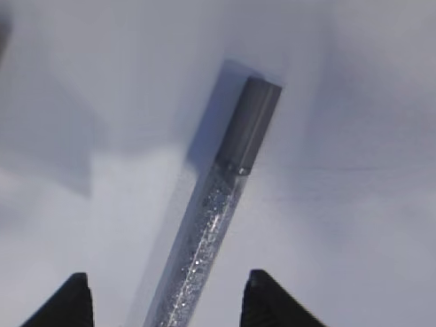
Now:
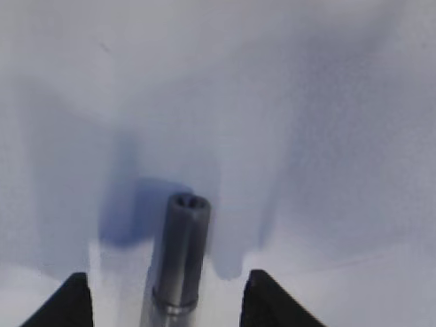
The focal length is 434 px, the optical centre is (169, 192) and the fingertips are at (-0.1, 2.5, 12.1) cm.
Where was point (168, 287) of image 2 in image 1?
[233, 146]
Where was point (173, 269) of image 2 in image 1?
[241, 131]
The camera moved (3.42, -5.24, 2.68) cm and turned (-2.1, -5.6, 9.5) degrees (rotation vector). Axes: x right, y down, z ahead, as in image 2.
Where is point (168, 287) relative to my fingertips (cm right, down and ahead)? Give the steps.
Match in image 1: (233, 146)
Lens distortion: small
Without the rotation = (233, 146) rotated by (2.1, 5.6, -9.5) degrees = (267, 115)
Shift in y = 115 - 287 = -172 px
Pixels from centre = 115 - 192 = -77 px
Depth = (focal length * move down - pixels from centre * move ahead) / shift = (434 * (-5.24) - (-77) * 2.68) / (-172) = (-2274.16 - (-206.36)) / (-172) = -2067.8 / (-172) = 12.0 cm
Right of the camera = (x - centre x) * depth / focal length = (168 - 169) * 12.0 / 434 = 0.0 cm
Down from the camera = (y - centre y) * depth / focal length = (287 - 192) * 12.0 / 434 = 2.6 cm
From the fingertips = (right, down, depth) - fingertips = (0.0, 2.6, 12.0) - (-0.1, 2.5, 12.1) = (0.1, 0.1, -0.1) cm
Would the fingertips close on that exact spot? yes
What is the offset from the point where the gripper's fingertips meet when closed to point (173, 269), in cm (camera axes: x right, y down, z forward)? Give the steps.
Match in image 1: (241, 131)
Lens distortion: small
Without the rotation = (241, 131) rotated by (2.1, 5.6, -9.5) degrees = (273, 98)
Shift in y = 98 - 269 = -171 px
Pixels from centre = 98 - 192 = -94 px
Depth = (focal length * move down - pixels from centre * move ahead) / shift = (434 * (-5.24) - (-94) * 2.68) / (-171) = (-2274.16 - (-251.92)) / (-171) = -2022.24 / (-171) = 11.8 cm
Right of the camera = (x - centre x) * depth / focal length = (173 - 169) * 11.8 / 434 = 0.1 cm
Down from the camera = (y - centre y) * depth / focal length = (269 - 192) * 11.8 / 434 = 2.1 cm
From the fingertips = (right, down, depth) - fingertips = (0.1, 2.1, 11.8) - (-0.1, 2.5, 12.1) = (0.2, -0.4, -0.3) cm
Would the fingertips close on that exact spot? yes
